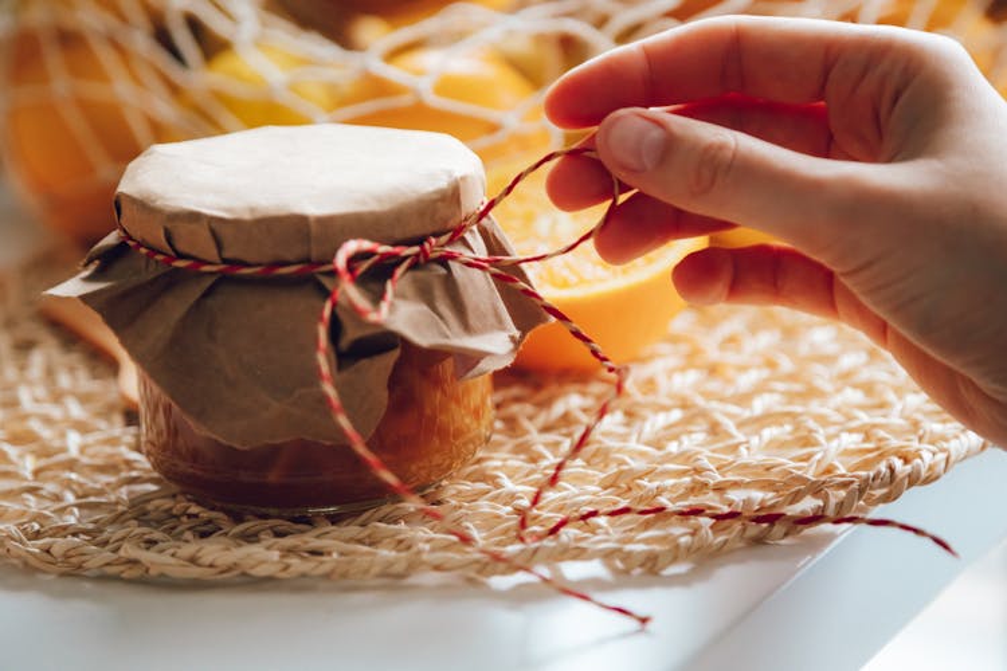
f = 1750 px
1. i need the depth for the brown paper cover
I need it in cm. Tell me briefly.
35.3cm or so.
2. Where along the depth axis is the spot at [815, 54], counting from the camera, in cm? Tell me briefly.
40.4cm.
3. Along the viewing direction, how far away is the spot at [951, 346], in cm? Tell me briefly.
Looks like 36.6cm.
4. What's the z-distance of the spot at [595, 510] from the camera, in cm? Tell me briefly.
The depth is 38.5cm.
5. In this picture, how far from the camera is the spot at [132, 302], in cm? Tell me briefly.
I'd say 36.3cm.
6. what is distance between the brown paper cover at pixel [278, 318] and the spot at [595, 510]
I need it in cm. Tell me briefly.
About 8.4cm.
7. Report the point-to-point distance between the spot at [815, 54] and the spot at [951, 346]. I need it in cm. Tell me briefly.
Close to 8.1cm.
